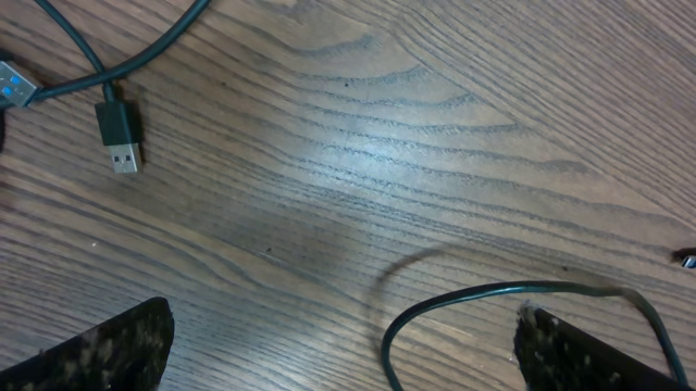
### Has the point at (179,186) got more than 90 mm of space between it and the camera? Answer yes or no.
Yes.

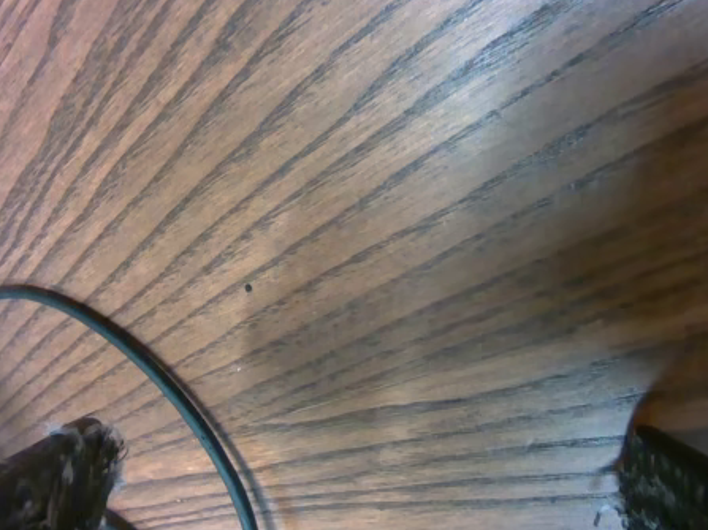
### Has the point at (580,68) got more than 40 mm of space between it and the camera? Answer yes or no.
Yes.

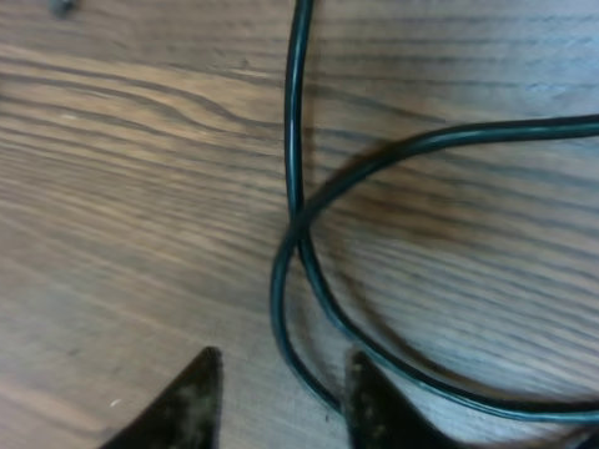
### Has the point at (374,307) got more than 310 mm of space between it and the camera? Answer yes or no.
No.

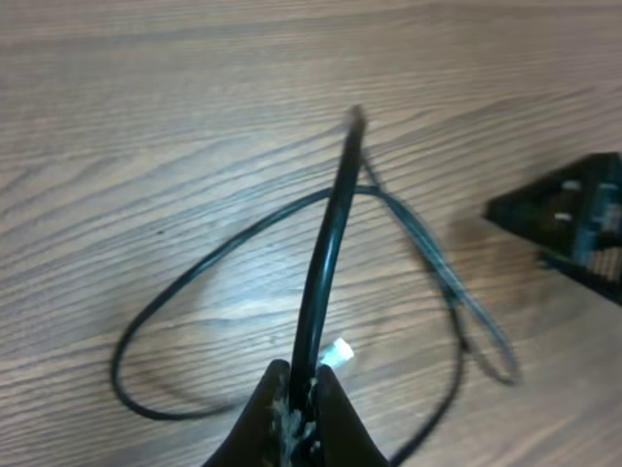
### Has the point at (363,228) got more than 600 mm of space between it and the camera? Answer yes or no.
No.

